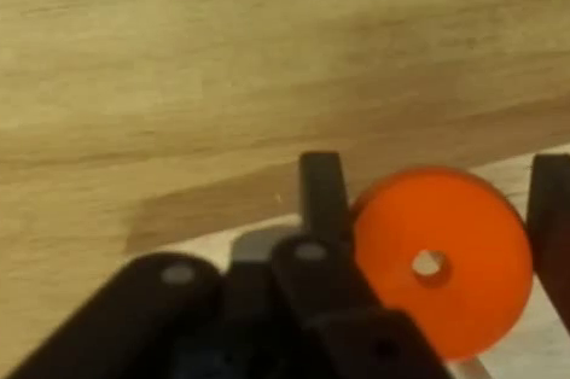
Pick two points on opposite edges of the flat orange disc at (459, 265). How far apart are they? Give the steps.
Actual size: about 3.7 cm
Opposite edges: (377, 183), (515, 322)
Size in pixels = sqrt((515 - 377)^2 + (322 - 183)^2) = 196 px
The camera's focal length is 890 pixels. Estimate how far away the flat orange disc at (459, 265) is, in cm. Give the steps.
Depth = focal length * actual size / size in pixels = 890 * 3.7 / 196 = 16.8 cm
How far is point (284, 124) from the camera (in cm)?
20.3
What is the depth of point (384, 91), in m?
0.20
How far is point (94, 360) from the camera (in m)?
0.10
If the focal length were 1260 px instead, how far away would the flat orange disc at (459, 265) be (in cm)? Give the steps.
Depth = focal length * actual size / size in pixels = 1260 * 3.7 / 196 = 23.8 cm
